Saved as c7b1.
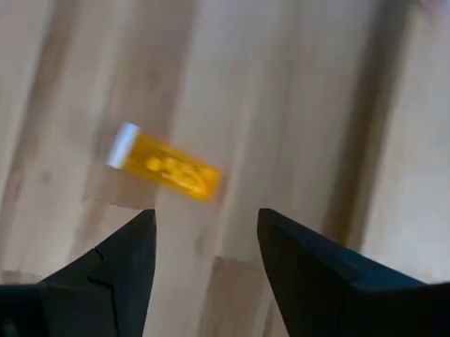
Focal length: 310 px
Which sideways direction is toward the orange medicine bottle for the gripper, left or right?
Left.
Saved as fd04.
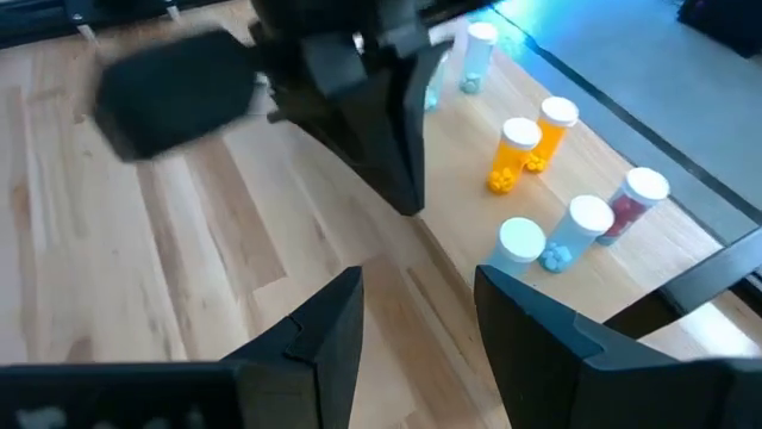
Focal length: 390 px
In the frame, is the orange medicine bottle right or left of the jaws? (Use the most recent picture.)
Right.
